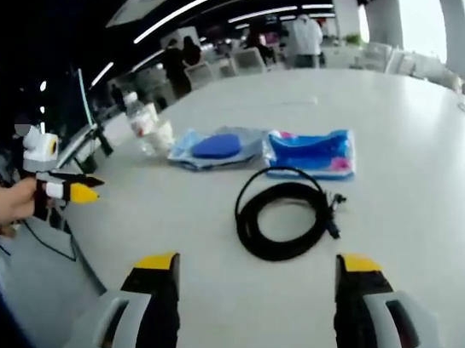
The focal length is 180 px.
Estimate the camera's range to the paper cup at (158,137). I need it in cm. Tell me briefly.
=> Roughly 36.5 centimeters from the viewpoint.
For this image, is the camera closer to the blue tissue pack at (312,153) or not, when compared with the spot at pixel (243,222)?
=> no
Need depth of the spot at pixel (306,183) from the camera. I need it in cm. Tell me briefly.
=> Roughly 23.2 centimeters.
